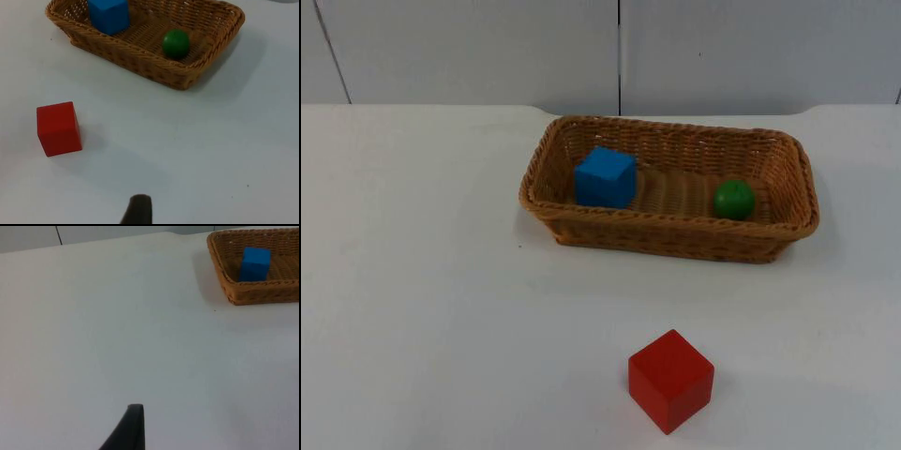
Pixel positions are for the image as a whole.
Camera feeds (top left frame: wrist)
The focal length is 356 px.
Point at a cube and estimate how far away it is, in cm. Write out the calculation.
Position in the image: (59, 129)
Endpoints: (53, 104), (62, 153)
Size in the image = sqrt((62 - 53)^2 + (153 - 104)^2) = 50 px
Real size: about 6.6 cm
Depth = focal length * real size / size in the image = 356 * 6.6 / 50 = 47.0 cm
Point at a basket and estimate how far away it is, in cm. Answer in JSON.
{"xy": [127, 54], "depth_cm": 52.6}
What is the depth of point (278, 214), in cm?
40.7
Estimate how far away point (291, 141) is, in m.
0.47
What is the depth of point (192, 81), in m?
0.53
